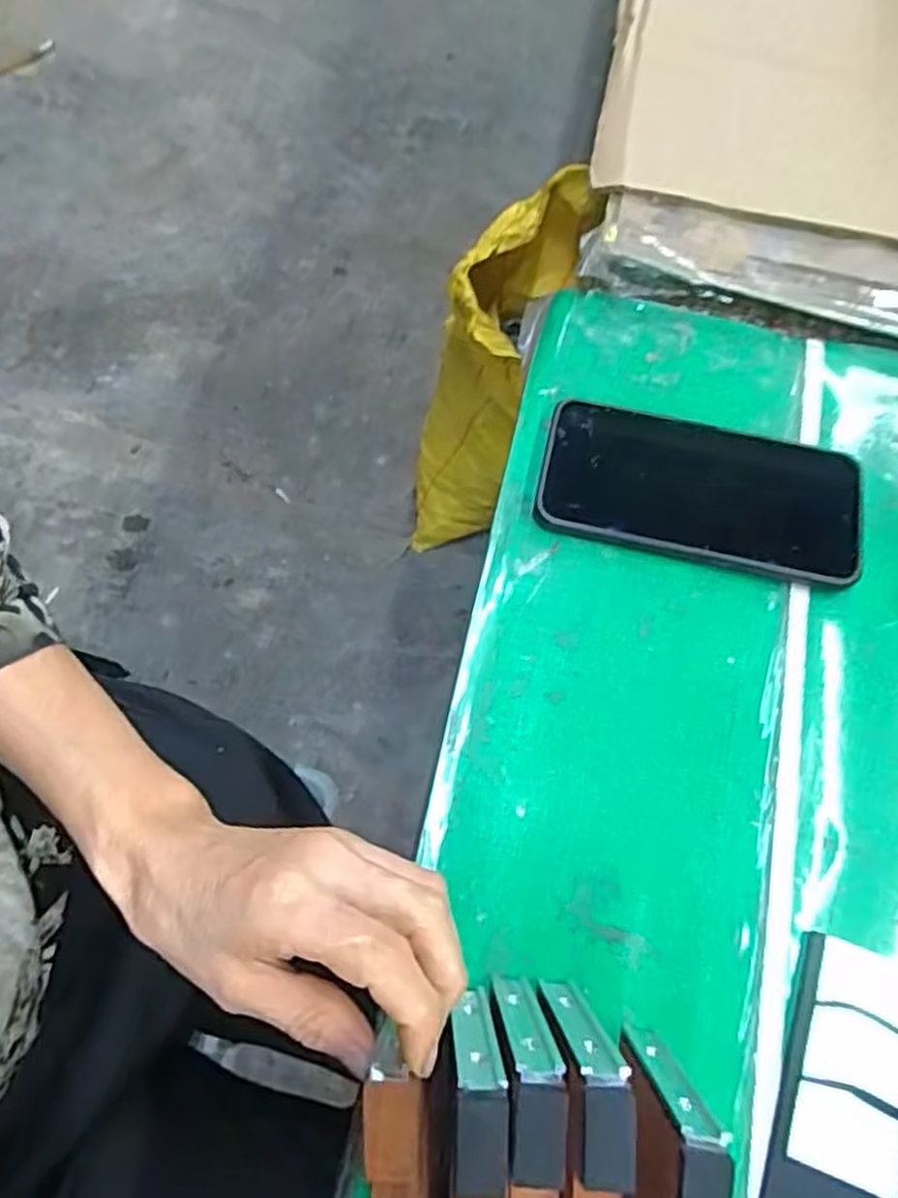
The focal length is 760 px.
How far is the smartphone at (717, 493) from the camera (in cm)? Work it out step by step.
Edge pixels: (543, 458), (861, 526)
True span across the line of sight ≈ 16.7 cm
Span in pixels = sqrt((861 - 543)^2 + (526 - 458)^2) = 325 px
Distance = focal length * true span / span in pixels = 760 * 16.7 / 325 = 39.1 cm
